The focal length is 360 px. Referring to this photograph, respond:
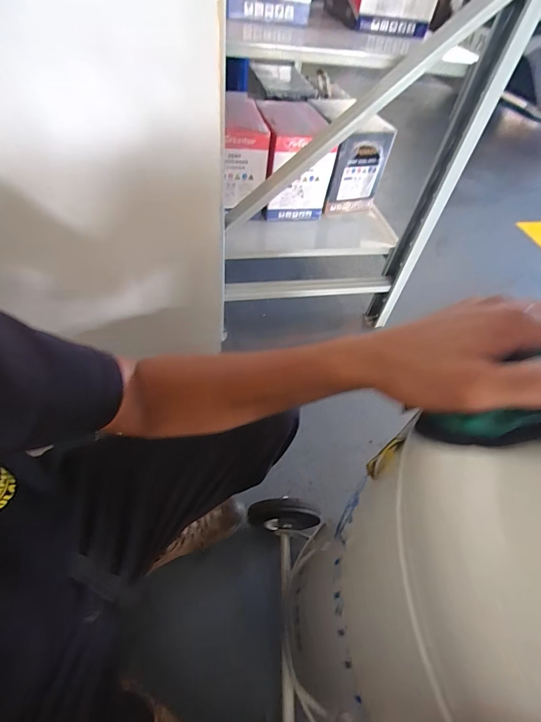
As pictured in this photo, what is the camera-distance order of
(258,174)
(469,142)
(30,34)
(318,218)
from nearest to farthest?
(30,34), (469,142), (258,174), (318,218)

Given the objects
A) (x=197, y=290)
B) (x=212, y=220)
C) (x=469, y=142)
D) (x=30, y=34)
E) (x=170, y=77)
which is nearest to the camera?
(x=30, y=34)

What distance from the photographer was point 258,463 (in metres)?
0.518

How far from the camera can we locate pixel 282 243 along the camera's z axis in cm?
116.4

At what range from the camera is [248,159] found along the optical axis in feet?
3.101

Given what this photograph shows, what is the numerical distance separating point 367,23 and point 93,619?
1.253 metres

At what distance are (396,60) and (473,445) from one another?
872 millimetres

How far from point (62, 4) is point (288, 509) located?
2.523 ft

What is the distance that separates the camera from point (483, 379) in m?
0.192

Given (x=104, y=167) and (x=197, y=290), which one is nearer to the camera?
(x=104, y=167)

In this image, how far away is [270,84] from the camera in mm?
1306

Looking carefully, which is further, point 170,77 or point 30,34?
point 170,77

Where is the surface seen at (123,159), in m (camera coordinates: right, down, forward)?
(-0.196, -0.267, 0.477)

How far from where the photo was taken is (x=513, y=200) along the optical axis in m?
1.989

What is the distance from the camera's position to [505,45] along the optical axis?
2.334 feet

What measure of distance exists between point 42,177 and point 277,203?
2.320ft

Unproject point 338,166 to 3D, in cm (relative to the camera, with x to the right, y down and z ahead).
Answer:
(20.0, -57.6, 106.2)

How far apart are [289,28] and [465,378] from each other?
3.093 ft

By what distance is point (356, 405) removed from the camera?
3.130 ft

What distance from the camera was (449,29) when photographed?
2.193 feet

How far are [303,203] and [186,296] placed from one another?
61.6 cm

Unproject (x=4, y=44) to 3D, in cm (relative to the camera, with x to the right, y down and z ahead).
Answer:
(-26.6, -31.6, 35.8)

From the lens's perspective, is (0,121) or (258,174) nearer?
(0,121)
